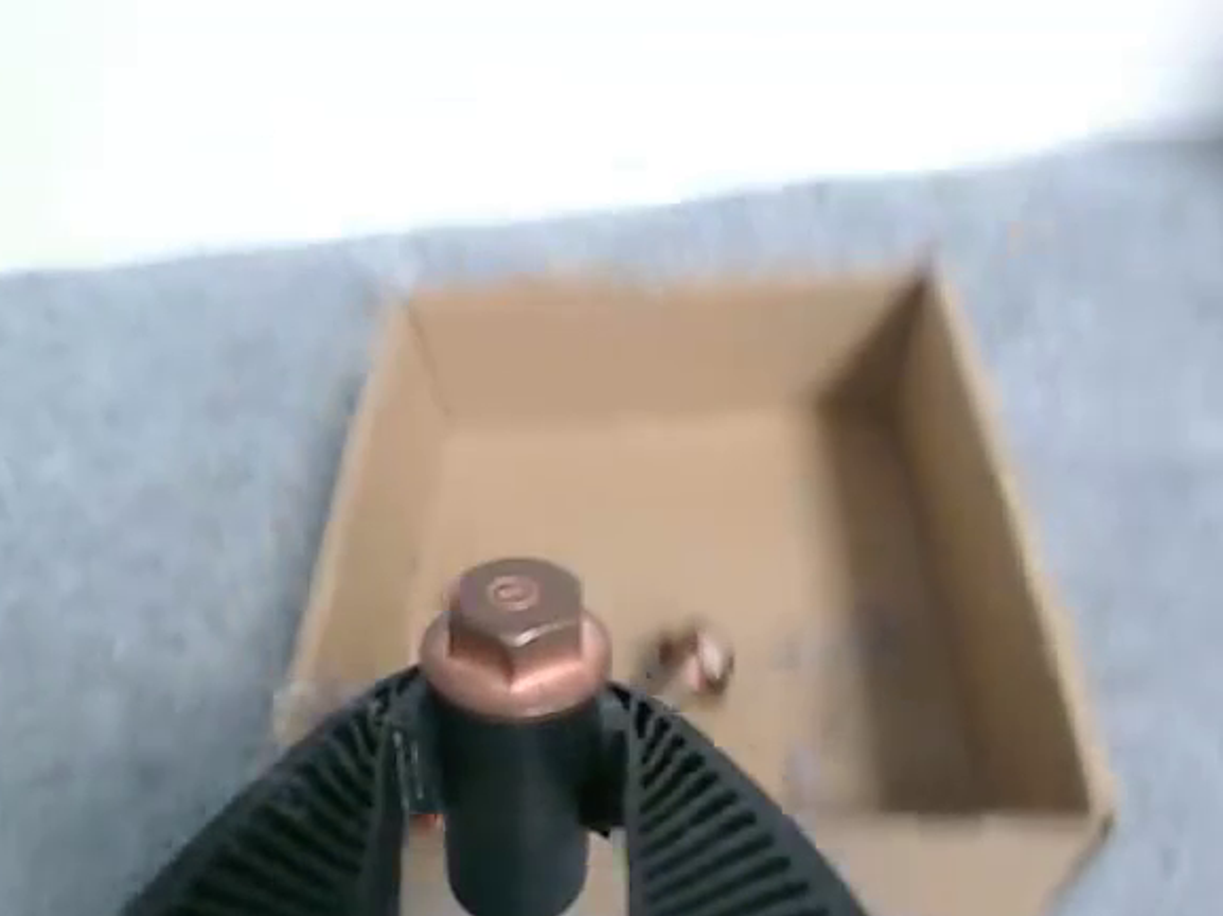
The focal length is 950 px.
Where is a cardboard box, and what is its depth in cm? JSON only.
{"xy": [764, 456], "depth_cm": 29.3}
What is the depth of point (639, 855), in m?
0.093
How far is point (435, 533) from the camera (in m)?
0.283
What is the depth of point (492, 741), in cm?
10.1
